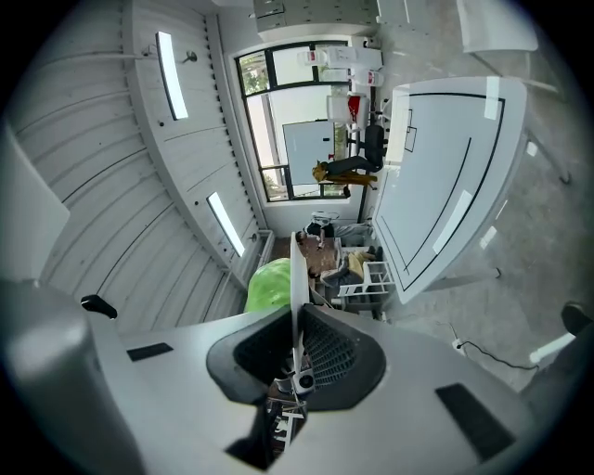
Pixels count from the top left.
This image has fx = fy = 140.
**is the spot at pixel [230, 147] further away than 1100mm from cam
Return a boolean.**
True

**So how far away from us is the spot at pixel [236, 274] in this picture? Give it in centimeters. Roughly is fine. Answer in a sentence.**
The camera is separated from the spot at pixel [236, 274] by 245cm.

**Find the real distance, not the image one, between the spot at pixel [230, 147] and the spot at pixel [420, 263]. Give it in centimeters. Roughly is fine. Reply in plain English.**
Straight-line distance, the spot at pixel [230, 147] to the spot at pixel [420, 263]: 334cm.

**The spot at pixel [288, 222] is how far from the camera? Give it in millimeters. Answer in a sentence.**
The distance from the camera to the spot at pixel [288, 222] is 3847mm.

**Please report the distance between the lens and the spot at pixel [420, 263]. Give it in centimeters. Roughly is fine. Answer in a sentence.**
The distance from the camera to the spot at pixel [420, 263] is 42cm.

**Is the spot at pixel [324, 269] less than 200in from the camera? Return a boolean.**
True

